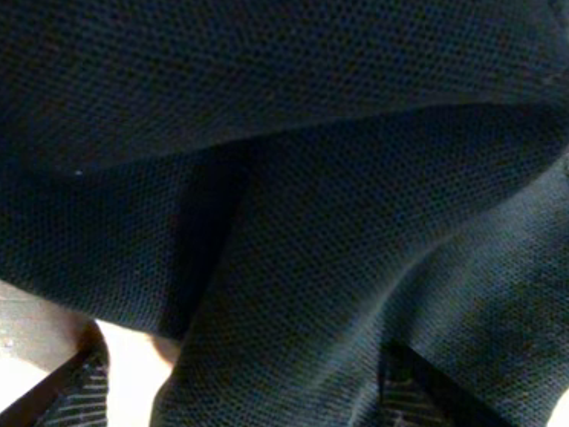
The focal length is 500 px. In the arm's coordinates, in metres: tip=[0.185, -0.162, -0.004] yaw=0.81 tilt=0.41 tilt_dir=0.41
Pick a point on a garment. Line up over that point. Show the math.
Garment: pixel (309, 141)
Going straight down, the gripper lands at: (228, 372)
Error right in the picture ≈ 0.010 m
Error up in the picture ≈ 0.050 m
Picture right, in the arm's axes = (cos(yaw), sin(yaw)) = (cos(0.81), sin(0.81)) = (0.689, 0.724)
Picture up, in the arm's axes = (-sin(yaw), cos(yaw)) = (-0.724, 0.689)
Move = error right * picture right + error up * picture up = 0.010 * (0.689, 0.724) + 0.050 * (-0.724, 0.689) = (-0.029, 0.042) m
Goal = tip + move = (0.185, -0.162) + (-0.029, 0.042) = (0.156, -0.120) m
Distance to move = sqrt((-0.029)^2 + 0.042^2) = 0.051 m
Lined up before moving (within 0.02 m)? 0.051 >= 0.02, so no
